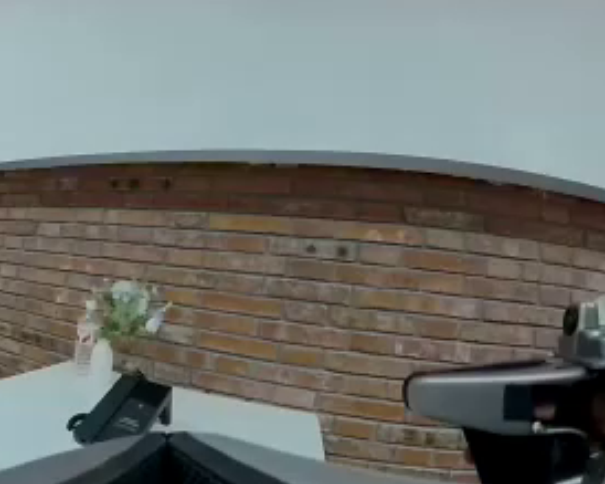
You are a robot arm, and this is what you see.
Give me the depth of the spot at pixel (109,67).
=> 91.2 cm.
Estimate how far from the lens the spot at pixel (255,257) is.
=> 96.7 cm.
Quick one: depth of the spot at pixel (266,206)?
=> 99.2 cm.
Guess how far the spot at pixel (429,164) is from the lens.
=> 91.3 cm.
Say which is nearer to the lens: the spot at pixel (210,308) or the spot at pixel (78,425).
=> The spot at pixel (78,425).
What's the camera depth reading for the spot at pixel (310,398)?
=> 90.9 cm.
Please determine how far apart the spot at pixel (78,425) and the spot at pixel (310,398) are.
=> 62.0 cm.
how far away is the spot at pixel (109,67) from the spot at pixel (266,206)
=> 69.6 cm.
